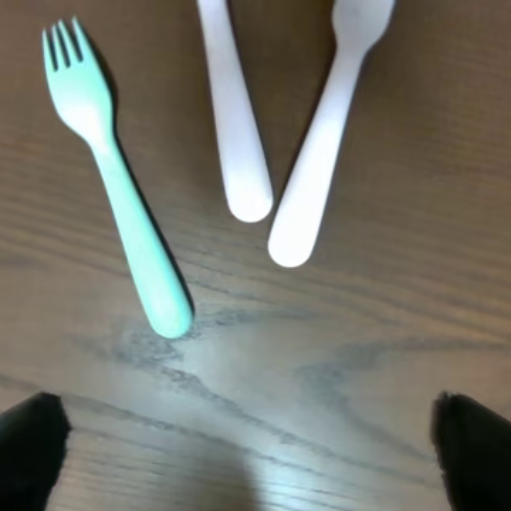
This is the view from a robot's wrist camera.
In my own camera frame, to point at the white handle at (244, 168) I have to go up.
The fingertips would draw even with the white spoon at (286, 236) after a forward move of 136 mm.
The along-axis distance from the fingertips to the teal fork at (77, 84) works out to 151 mm.
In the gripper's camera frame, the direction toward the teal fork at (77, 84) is up.
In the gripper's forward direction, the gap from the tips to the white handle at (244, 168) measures 142 mm.
